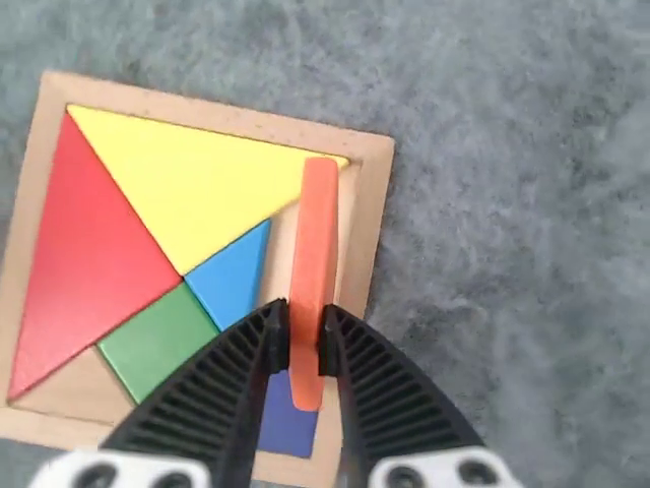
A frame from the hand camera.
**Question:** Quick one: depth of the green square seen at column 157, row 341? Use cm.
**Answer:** 15.0

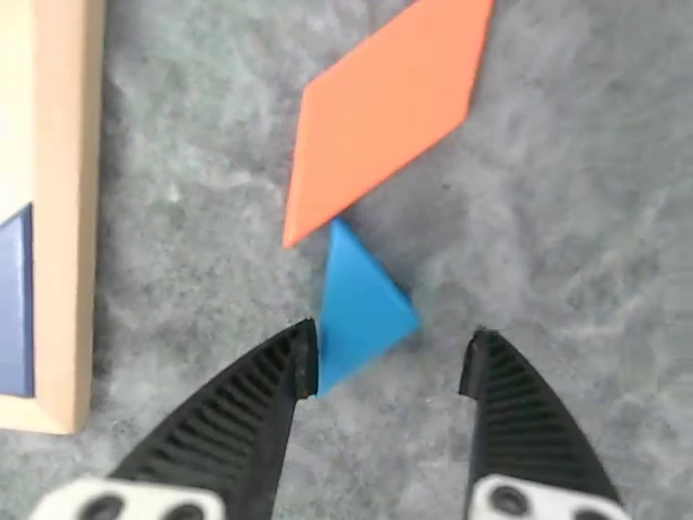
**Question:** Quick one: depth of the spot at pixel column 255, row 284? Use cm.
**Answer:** 12.3

